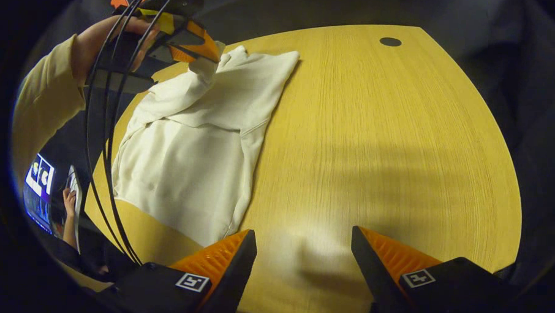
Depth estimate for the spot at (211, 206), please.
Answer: 25.7 centimeters
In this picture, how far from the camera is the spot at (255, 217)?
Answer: 24.0 centimeters
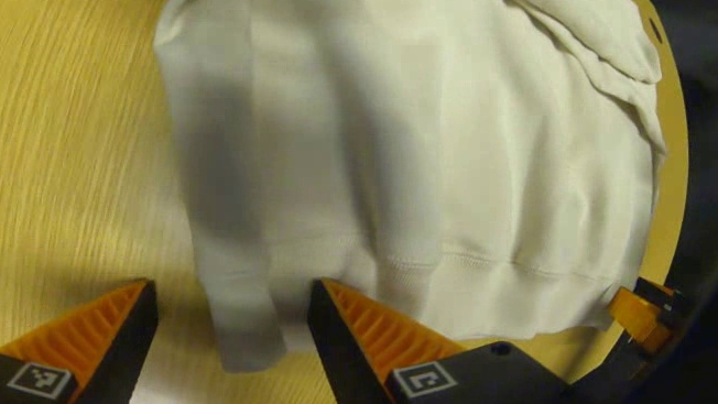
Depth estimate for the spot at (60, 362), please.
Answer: 6.1 centimeters
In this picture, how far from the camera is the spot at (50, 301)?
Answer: 11.5 centimeters
